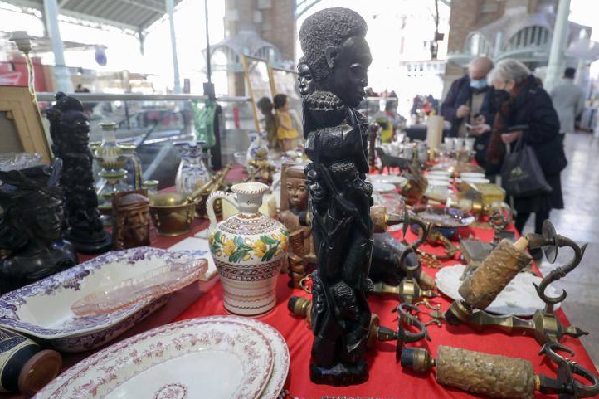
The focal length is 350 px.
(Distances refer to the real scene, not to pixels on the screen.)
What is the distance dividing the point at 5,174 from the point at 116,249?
474mm

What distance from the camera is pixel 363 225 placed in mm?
681

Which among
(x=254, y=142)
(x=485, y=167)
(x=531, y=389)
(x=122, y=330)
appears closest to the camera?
(x=531, y=389)

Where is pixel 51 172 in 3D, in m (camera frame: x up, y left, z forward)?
(0.07, 0.68, 0.95)

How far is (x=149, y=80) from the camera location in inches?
212

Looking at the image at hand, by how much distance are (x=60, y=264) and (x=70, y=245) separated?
0.28ft

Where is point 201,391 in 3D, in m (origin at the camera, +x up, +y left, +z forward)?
(-0.38, 0.19, 0.69)

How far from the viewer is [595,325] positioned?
2.16 meters

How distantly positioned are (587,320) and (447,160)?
147 cm

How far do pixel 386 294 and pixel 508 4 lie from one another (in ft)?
36.6

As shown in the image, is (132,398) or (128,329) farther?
(128,329)

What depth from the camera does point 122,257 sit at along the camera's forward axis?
1071 millimetres

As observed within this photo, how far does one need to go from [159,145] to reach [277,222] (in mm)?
2023

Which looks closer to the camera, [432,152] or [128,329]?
[128,329]

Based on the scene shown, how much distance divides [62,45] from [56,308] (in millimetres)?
5156

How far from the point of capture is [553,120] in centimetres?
239

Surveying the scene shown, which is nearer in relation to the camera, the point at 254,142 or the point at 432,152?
the point at 254,142

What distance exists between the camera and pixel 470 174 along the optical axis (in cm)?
239

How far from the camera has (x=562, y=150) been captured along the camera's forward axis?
2.50 meters

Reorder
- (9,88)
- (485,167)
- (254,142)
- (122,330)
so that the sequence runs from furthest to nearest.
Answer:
1. (485,167)
2. (254,142)
3. (9,88)
4. (122,330)

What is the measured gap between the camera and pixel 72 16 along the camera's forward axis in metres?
13.0

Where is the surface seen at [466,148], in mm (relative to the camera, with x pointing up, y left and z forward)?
(452, -1489, 3073)

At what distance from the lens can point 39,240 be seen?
3.15 ft
